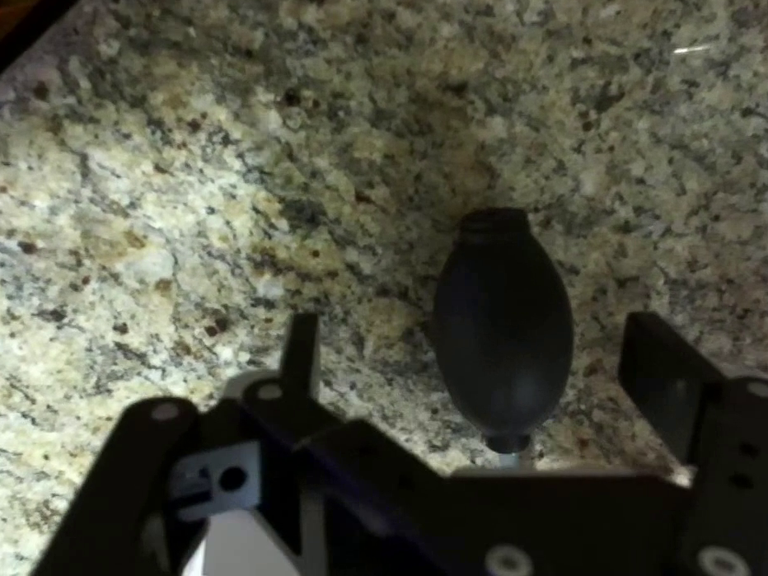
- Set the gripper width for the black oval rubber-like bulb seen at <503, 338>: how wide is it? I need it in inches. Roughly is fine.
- Roughly 2 in
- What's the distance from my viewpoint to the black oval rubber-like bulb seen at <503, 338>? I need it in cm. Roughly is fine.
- Roughly 21 cm
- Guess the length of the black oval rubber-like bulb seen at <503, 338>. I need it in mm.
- Roughly 94 mm
